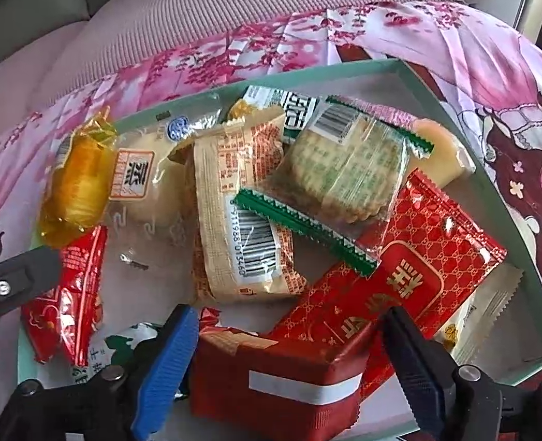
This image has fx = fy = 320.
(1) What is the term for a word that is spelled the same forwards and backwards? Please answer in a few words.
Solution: A palindrome
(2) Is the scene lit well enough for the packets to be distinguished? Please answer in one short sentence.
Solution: Yes, the scene is lit well enough to tell the packets apart.
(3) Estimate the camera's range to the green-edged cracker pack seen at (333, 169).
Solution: Roughly 12.9 centimeters from the viewpoint.
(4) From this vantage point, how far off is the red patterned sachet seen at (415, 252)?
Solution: It's 12.5 centimeters away.
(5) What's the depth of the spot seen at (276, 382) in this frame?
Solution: The camera is 10.5 centimeters from the spot seen at (276, 382).
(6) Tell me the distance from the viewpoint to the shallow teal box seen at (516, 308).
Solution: Roughly 12.1 centimeters.
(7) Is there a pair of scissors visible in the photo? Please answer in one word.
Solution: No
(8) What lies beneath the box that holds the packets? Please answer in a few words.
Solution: A pink patterned cloth
